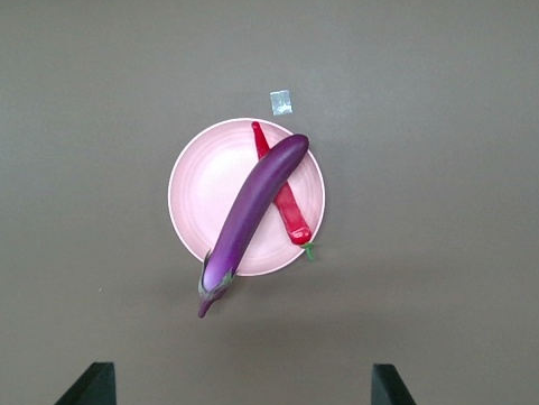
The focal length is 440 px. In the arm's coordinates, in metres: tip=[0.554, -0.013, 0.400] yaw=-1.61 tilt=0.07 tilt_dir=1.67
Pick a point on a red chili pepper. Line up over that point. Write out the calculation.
Red chili pepper: pixel (295, 223)
Where the gripper would land: (285, 230)
Offset right in the image ~ 0.013 m
Offset up in the image ~ 0.009 m
Image right, in the arm's axes = (cos(yaw), sin(yaw)) = (cos(-1.61), sin(-1.61)) = (-0.039, -0.999)
Image up, in the arm's axes = (-sin(yaw), cos(yaw)) = (0.999, -0.039)
Move = offset right * image right + offset up * image up = 0.013 * (-0.039, -0.999) + 0.009 * (0.999, -0.039) = (0.008, -0.013) m
New position = tip + move = (0.554, -0.013) + (0.008, -0.013) = (0.562, -0.026) m
Length of the move = sqrt(0.008**2 + (-0.013)**2) = 0.015 m
Lined up to begin with (within 0.02 m)? 0.015 < 0.02, so yes
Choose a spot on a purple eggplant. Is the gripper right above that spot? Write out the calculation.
Purple eggplant: pixel (275, 167)
Where the gripper would land: (285, 230)
Offset right in the image ~ -0.010 m
Offset up in the image ~ 0.077 m
Image right, in the arm's axes = (cos(yaw), sin(yaw)) = (cos(-1.61), sin(-1.61)) = (-0.039, -0.999)
Image up, in the arm's axes = (-sin(yaw), cos(yaw)) = (0.999, -0.039)
Move = offset right * image right + offset up * image up = -0.010 * (-0.039, -0.999) + 0.077 * (0.999, -0.039) = (0.077, 0.007) m
New position = tip + move = (0.554, -0.013) + (0.077, 0.007) = (0.631, -0.006) m
Length of the move = sqrt(0.077**2 + 0.007**2) = 0.077 m
Lined up (within 0.02 m)? 0.077 >= 0.02, so no
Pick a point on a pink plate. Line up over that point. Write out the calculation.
Pink plate: pixel (210, 171)
Where the gripper would land: (285, 230)
Offset right in the image ~ -0.098 m
Offset up in the image ~ 0.073 m
Image right, in the arm's axes = (cos(yaw), sin(yaw)) = (cos(-1.61), sin(-1.61)) = (-0.039, -0.999)
Image up, in the arm's axes = (-sin(yaw), cos(yaw)) = (0.999, -0.039)
Move = offset right * image right + offset up * image up = -0.098 * (-0.039, -0.999) + 0.073 * (0.999, -0.039) = (0.077, 0.095) m
New position = tip + move = (0.554, -0.013) + (0.077, 0.095) = (0.631, 0.082) m
Length of the move = sqrt(0.077**2 + 0.095**2) = 0.122 m
Lined up to begin with (within 0.02 m)? 0.122 >= 0.02, so no
